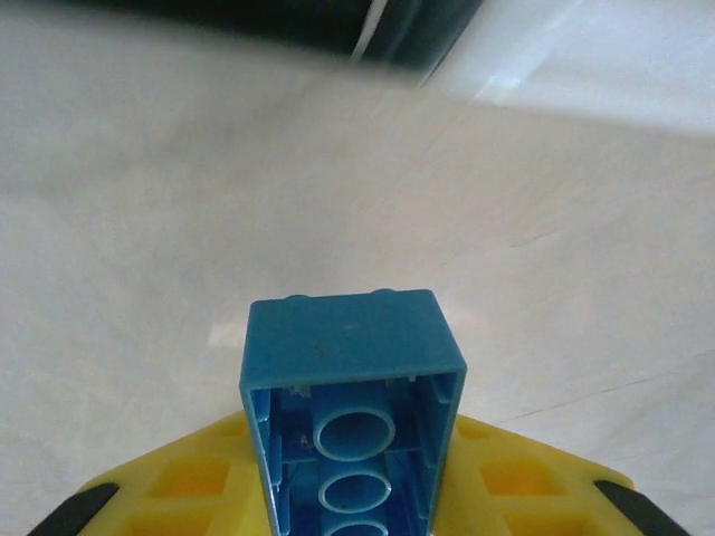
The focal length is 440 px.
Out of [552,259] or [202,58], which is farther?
[552,259]

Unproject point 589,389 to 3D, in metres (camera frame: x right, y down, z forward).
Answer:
(0.099, 0.050, 0.180)

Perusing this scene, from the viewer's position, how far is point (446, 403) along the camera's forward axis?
65 millimetres

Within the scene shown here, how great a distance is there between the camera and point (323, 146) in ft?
0.383

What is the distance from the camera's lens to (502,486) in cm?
6.8

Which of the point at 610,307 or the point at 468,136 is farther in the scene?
the point at 610,307

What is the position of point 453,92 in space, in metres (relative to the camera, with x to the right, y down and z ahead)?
(0.027, -0.048, 0.117)

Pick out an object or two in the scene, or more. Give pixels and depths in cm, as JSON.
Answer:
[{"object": "blue lego", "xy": [352, 369], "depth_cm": 6.2}]

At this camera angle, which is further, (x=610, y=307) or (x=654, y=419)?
(x=654, y=419)

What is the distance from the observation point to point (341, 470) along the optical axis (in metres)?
0.076

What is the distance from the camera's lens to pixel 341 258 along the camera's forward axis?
0.132 metres

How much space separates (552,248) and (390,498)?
0.323 ft

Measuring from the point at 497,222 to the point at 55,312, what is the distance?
13.3 centimetres

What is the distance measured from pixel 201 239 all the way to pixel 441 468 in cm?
8.6

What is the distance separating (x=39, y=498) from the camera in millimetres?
151

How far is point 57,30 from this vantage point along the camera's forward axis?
0.095m

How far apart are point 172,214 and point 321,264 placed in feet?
0.143

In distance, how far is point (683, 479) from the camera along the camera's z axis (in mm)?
225
